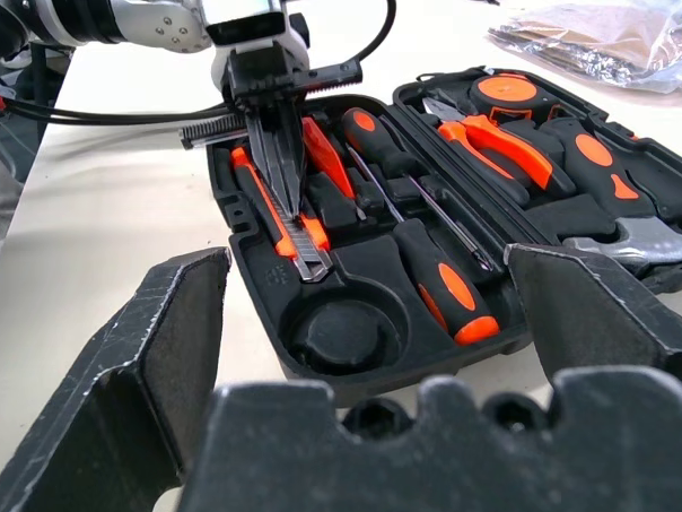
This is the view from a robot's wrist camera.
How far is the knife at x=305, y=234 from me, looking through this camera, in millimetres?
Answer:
Looks like 242 millimetres.
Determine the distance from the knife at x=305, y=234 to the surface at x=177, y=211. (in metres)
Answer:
Somewhere around 0.100 metres.
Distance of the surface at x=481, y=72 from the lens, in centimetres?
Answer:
It's about 38.1 centimetres away.
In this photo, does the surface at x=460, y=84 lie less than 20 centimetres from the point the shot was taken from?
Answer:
No
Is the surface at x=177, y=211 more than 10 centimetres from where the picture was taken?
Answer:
Yes
